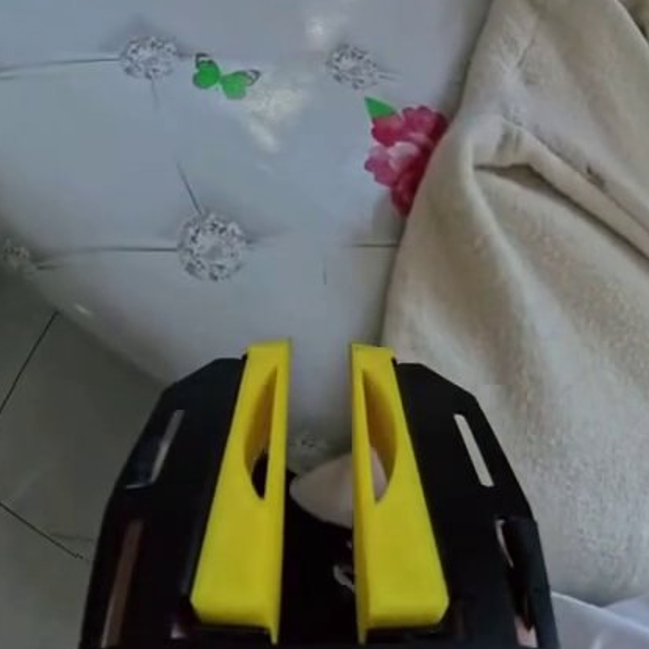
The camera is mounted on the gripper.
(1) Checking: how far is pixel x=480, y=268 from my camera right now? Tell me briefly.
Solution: The distance from the camera to pixel x=480, y=268 is 9.5in.
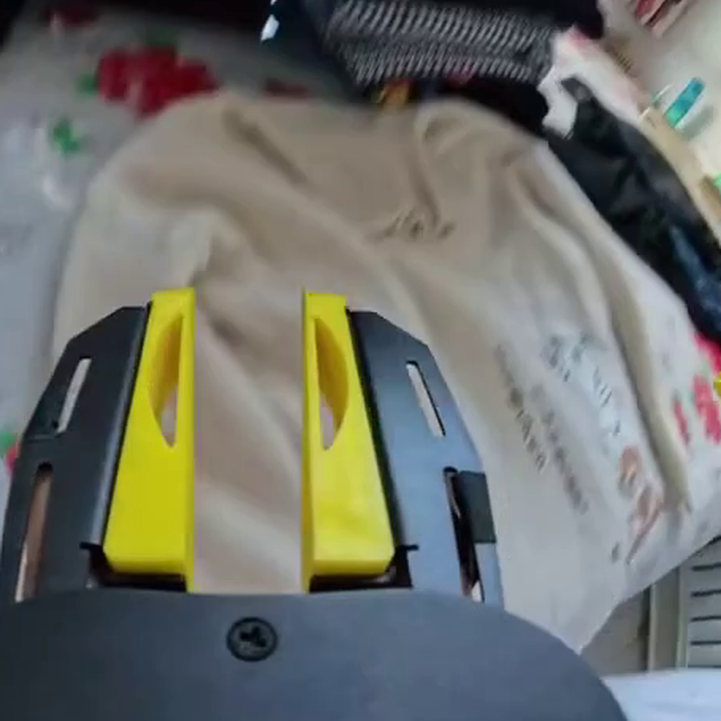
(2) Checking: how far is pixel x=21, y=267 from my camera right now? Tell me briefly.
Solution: The distance from the camera to pixel x=21, y=267 is 11.7in.
